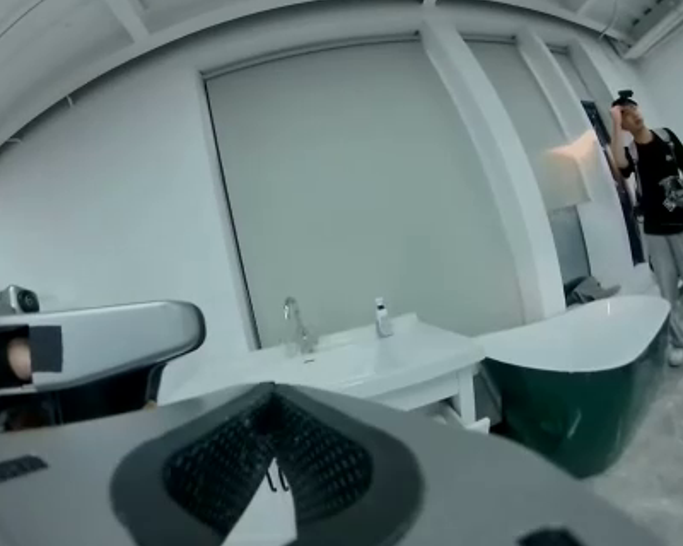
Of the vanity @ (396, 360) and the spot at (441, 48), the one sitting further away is the spot at (441, 48).
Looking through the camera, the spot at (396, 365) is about 701 mm away.
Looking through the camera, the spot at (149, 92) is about 1012 mm away.
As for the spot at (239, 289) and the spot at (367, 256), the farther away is the spot at (367, 256).
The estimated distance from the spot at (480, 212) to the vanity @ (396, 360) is 1094 mm.
